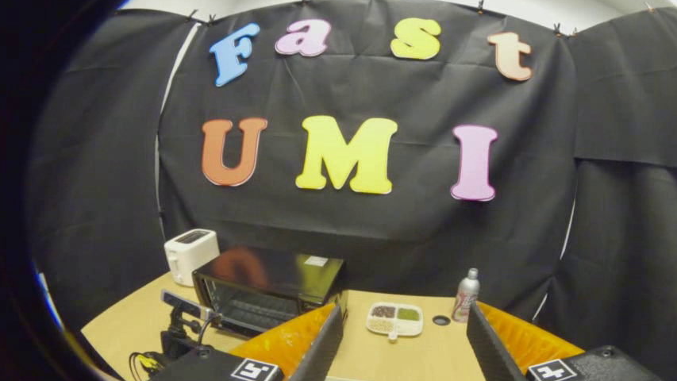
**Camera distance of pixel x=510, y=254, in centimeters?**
78 cm

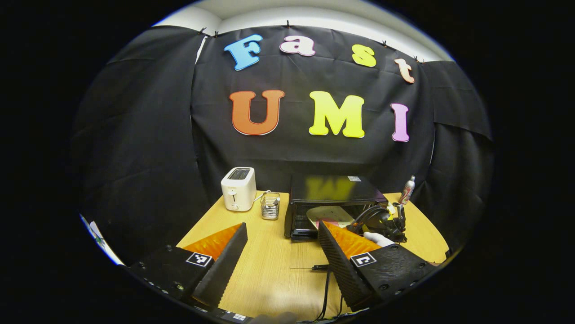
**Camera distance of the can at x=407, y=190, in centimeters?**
59 cm

